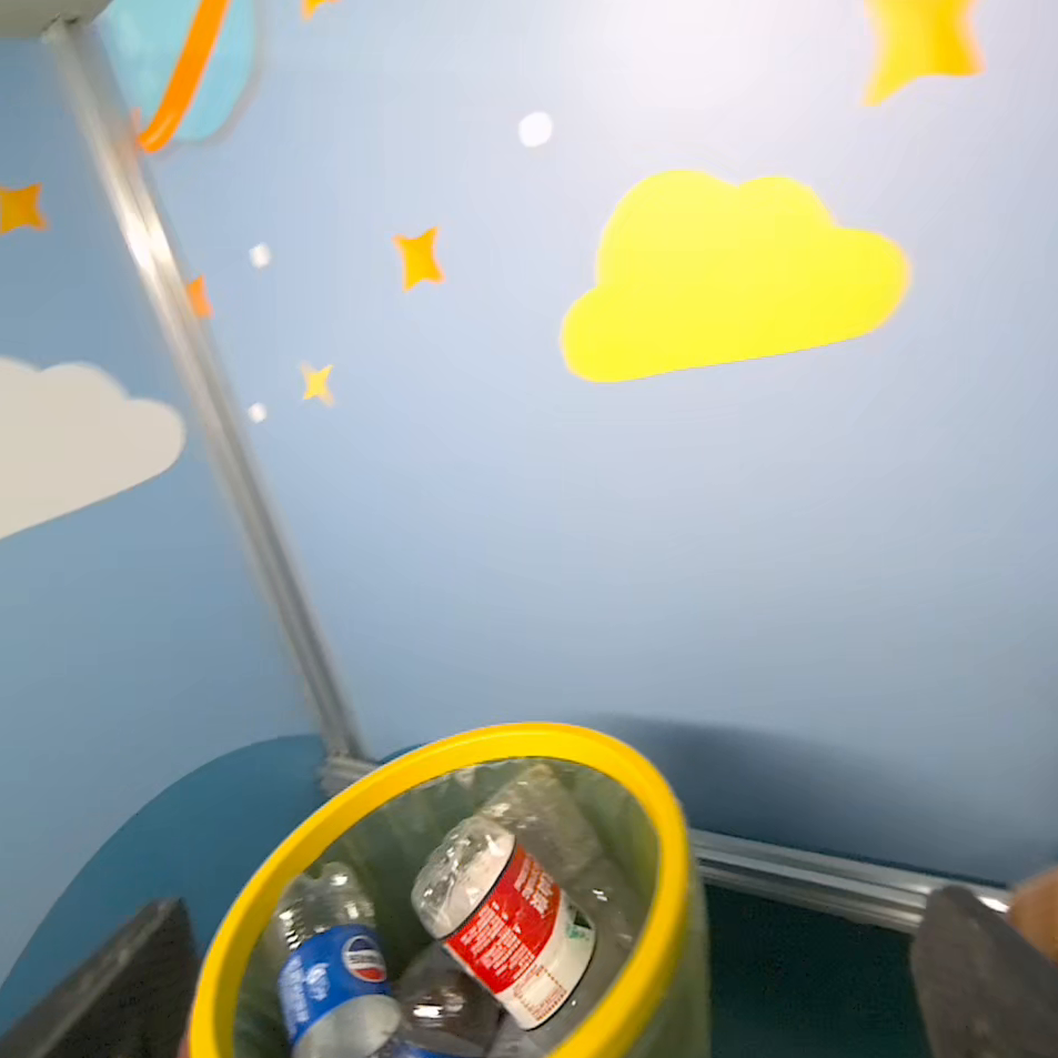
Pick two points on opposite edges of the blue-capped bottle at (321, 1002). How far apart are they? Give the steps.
Actual size ≈ 5.6 cm
Edges: (282, 1008), (391, 992)
Apparent size = √((391 - 282)² + (1008 - 992)²) = 110 px
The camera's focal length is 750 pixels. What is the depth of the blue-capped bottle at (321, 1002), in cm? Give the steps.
Depth = focal length · actual size / apparent size = 750 · 5.6 / 110 = 38.2 cm
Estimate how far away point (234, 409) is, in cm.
86.0
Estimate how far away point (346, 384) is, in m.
0.75
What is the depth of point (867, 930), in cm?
64.2
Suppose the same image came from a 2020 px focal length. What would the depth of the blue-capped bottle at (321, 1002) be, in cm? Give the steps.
Depth = focal length · actual size / apparent size = 2020 · 5.6 / 110 = 102.8 cm
